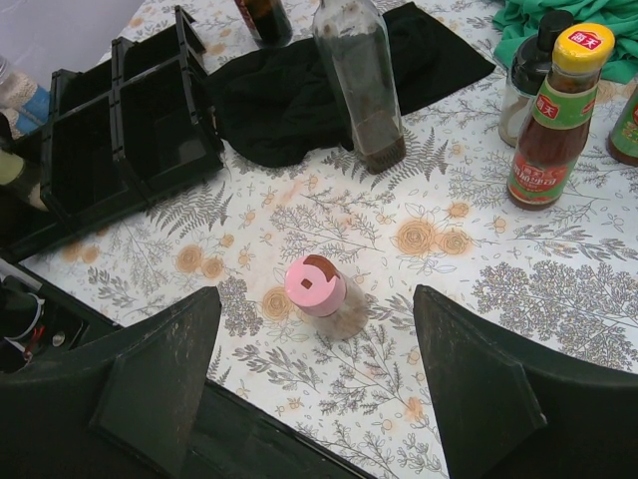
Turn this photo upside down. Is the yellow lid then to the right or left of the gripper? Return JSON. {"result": "left"}
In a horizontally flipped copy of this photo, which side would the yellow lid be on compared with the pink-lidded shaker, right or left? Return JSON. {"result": "left"}
